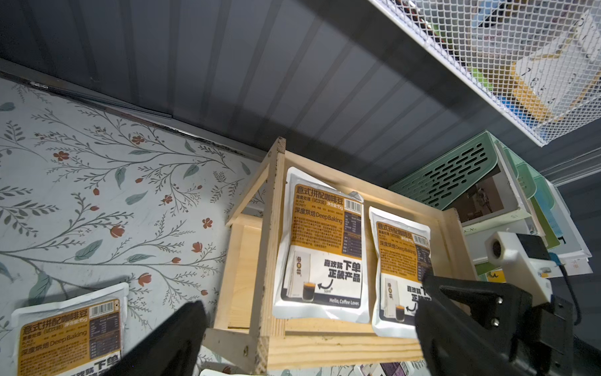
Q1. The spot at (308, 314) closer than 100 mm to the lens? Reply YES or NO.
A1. NO.

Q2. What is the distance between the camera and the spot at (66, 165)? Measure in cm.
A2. Roughly 32 cm.

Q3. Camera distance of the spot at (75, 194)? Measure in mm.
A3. Roughly 316 mm.

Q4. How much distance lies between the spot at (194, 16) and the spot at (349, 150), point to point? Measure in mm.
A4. Roughly 365 mm.

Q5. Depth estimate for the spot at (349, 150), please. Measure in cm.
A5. Roughly 52 cm.

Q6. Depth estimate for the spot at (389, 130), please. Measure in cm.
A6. Roughly 47 cm.

